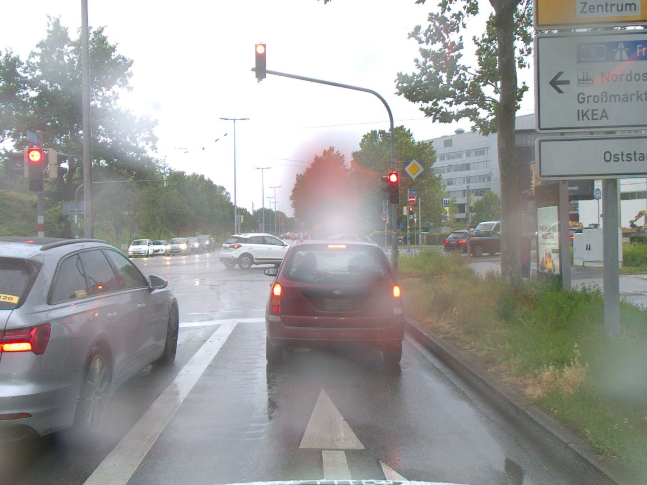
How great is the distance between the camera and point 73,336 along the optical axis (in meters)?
4.43

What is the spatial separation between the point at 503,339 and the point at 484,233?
129 cm

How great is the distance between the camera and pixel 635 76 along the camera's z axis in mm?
7922

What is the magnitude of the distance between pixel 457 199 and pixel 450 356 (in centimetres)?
187

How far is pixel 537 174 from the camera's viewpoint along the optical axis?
322 inches

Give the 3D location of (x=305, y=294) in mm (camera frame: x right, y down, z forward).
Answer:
(-202, 550, 7309)

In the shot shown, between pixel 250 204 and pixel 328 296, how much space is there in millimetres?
1327

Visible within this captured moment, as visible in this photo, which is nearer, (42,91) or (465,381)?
(465,381)

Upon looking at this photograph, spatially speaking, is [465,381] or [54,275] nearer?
[54,275]

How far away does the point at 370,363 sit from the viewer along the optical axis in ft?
24.0

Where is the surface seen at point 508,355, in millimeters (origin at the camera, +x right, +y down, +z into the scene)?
(2060, 1205, 7321)

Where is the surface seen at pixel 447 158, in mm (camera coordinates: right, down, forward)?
(1585, -1027, 8368)

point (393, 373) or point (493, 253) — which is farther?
point (493, 253)

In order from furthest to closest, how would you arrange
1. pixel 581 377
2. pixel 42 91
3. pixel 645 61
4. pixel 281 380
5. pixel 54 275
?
pixel 42 91, pixel 645 61, pixel 281 380, pixel 581 377, pixel 54 275

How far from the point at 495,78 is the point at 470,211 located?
63.4 inches

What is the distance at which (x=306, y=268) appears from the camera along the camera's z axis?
7.32 metres

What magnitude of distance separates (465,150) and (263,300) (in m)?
3.20

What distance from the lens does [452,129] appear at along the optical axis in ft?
27.2

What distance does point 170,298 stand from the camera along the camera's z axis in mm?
7278

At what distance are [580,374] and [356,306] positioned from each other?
93.8 inches

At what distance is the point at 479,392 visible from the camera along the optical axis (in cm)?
816

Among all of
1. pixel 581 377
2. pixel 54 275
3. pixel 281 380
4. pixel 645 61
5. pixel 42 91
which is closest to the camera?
pixel 54 275

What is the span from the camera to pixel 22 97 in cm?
6527
